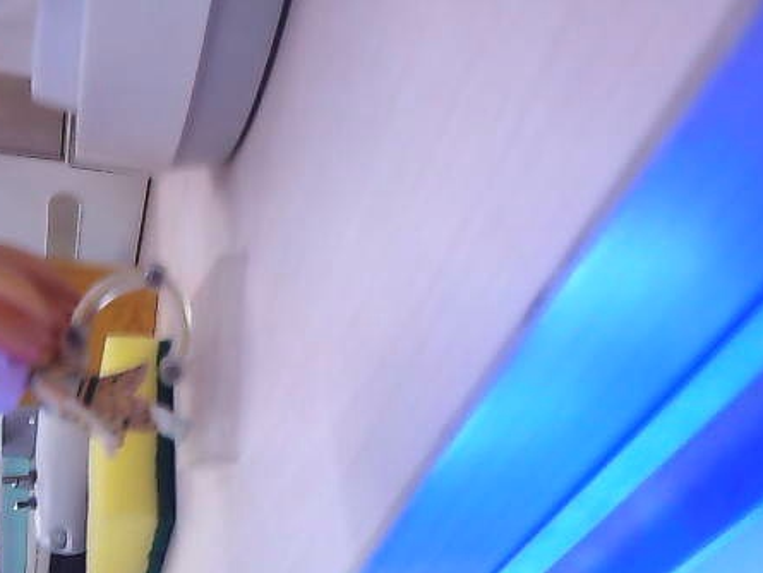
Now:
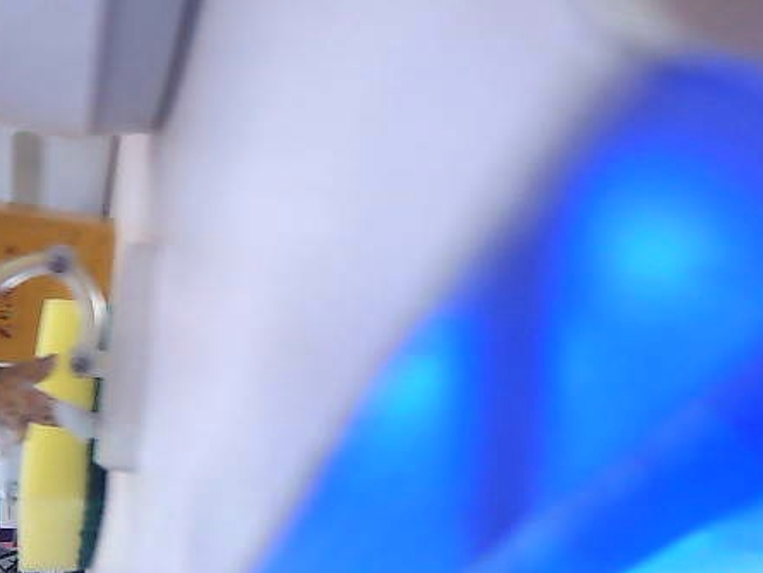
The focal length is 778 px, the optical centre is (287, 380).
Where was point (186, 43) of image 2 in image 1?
[273, 73]
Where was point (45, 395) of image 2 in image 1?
[142, 401]
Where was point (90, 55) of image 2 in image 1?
[191, 85]
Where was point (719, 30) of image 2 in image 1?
out of view
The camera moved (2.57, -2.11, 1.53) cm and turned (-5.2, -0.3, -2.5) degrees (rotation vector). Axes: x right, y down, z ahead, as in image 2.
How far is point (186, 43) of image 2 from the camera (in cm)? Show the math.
Same point in image 1: (273, 73)
Lens distortion: small
Corrected for the turn = (273, 73) rotated by (5.2, 0.3, 2.5) degrees = (292, -12)
Shift in x = 292 - 186 = 106 px
Pixels from centre = 292 - 287 = 5 px
Depth = (focal length * move right - pixels from centre * move ahead) / shift = (778 * 2.57 - 5 * 1.53) / 106 = (1999.46 - 7.65) / 106 = 1991.81 / 106 = 18.8 cm
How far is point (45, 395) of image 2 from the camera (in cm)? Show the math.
Same point in image 1: (142, 401)
Lens distortion: small
Corrected for the turn = (142, 401) rotated by (5.2, 0.3, 2.5) degrees = (147, 324)
Shift in x = 147 - 45 = 102 px
Pixels from centre = 147 - 287 = -140 px
Depth = (focal length * move right - pixels from centre * move ahead) / shift = (778 * 2.57 - (-140) * 1.53) / 102 = (1999.46 - (-214.2)) / 102 = 2213.66 / 102 = 21.7 cm
